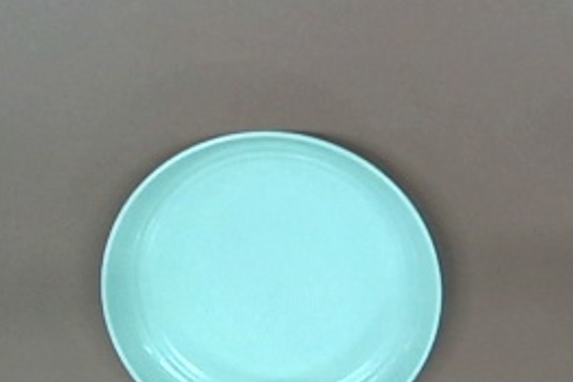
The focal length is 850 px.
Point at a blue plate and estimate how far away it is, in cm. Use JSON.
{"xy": [275, 290], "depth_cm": 51.7}
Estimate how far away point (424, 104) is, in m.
0.493
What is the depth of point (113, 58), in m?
0.486
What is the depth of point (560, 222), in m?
0.510
